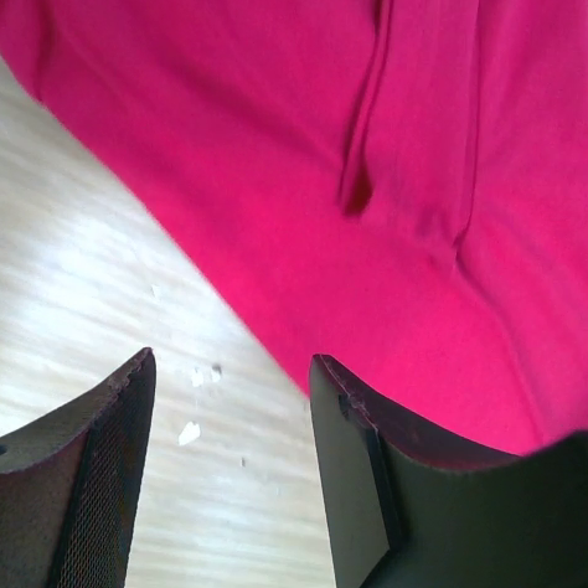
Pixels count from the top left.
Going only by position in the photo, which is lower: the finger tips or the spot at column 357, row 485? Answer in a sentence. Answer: The spot at column 357, row 485 is lower in the photo.
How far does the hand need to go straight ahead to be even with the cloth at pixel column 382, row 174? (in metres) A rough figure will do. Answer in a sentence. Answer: To be level with the cloth at pixel column 382, row 174, the gripper must still advance 0.11 metres.
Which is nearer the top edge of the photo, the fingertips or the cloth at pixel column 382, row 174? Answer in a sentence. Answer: The cloth at pixel column 382, row 174 is closer to the top edge than the fingertips.
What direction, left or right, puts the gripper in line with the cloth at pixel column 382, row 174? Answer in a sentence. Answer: Relative to the gripper, the cloth at pixel column 382, row 174 is on the right.
